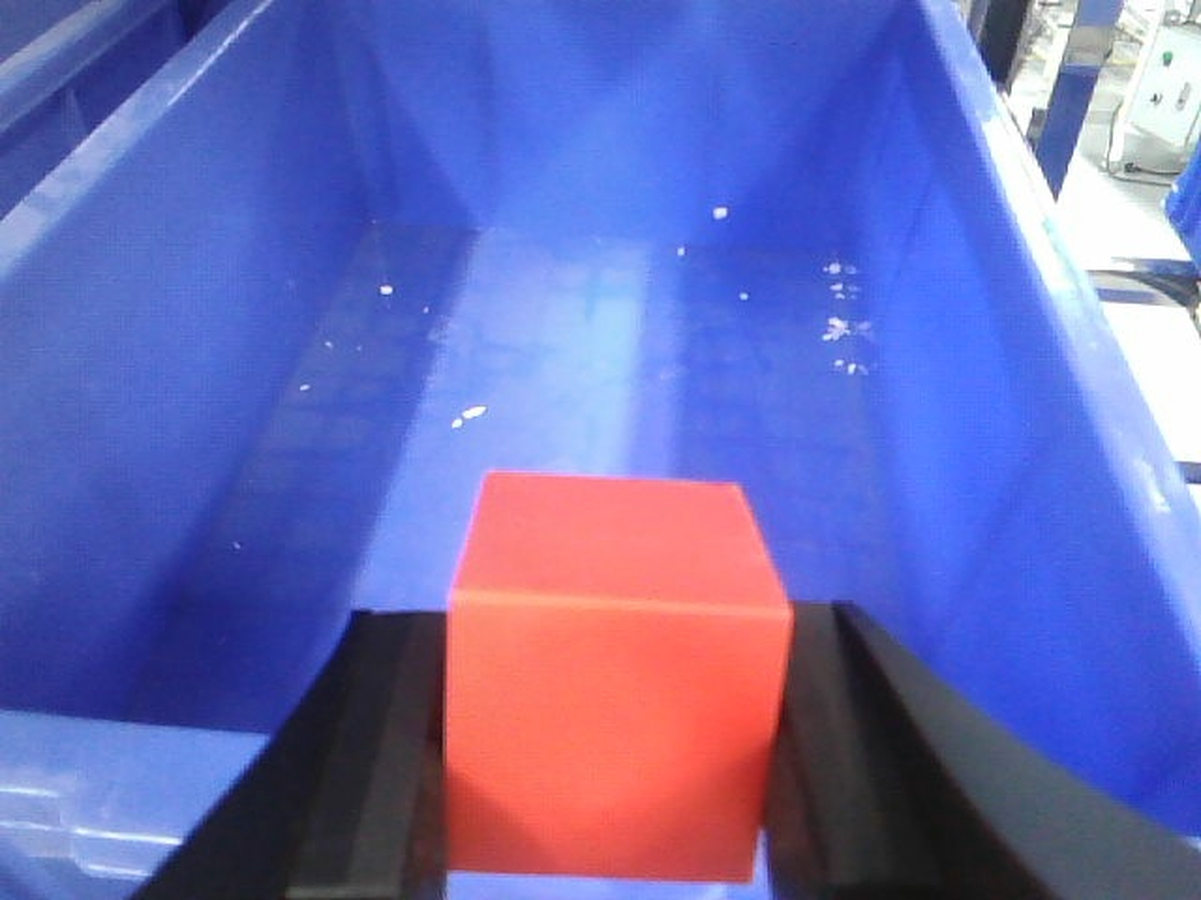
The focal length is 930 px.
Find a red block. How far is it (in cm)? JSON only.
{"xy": [618, 675], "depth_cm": 9.3}
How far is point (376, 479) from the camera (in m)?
0.453
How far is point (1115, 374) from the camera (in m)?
0.265
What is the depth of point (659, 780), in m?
0.098
